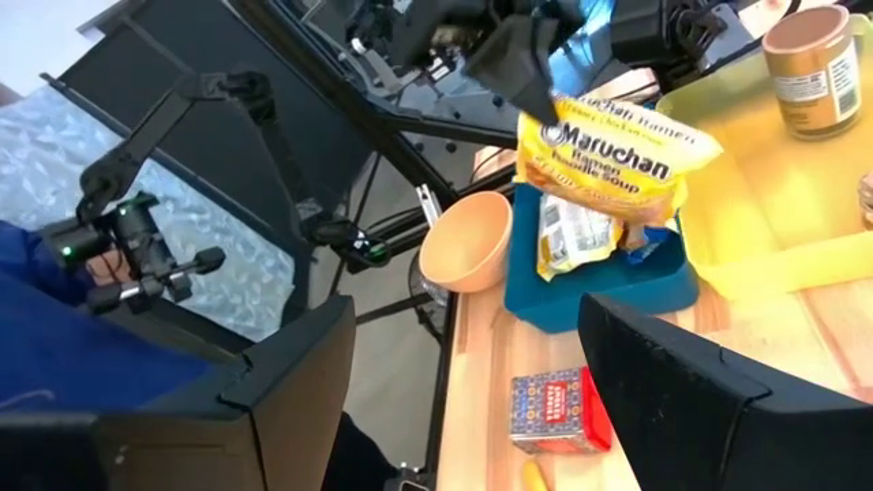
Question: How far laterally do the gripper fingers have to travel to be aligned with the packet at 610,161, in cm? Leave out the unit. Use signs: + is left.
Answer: -11.3

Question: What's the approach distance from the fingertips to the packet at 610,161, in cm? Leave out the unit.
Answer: 21.6

